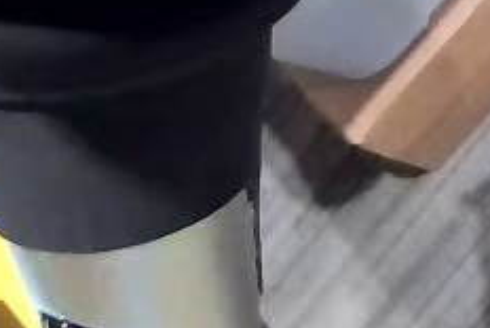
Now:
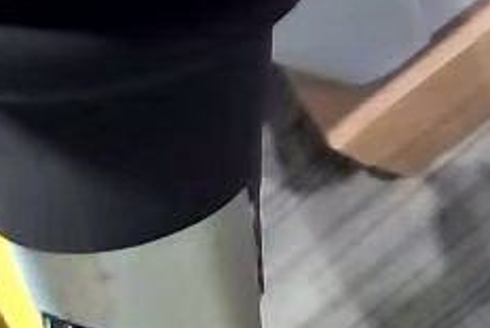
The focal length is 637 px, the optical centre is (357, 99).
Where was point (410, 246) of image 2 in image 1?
[447, 238]
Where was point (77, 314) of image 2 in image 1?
on the gripper
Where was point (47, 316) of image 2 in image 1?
on the gripper
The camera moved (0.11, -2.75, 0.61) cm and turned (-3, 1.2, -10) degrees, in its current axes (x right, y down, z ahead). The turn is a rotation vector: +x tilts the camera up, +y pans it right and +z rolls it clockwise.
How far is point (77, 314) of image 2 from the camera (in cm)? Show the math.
Same point in image 1: it moves with the camera, so can't triangulate
Estimated depth ≈ 6.5 cm
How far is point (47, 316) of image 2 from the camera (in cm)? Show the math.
Same point in image 1: it moves with the camera, so can't triangulate
Estimated depth ≈ 6.6 cm
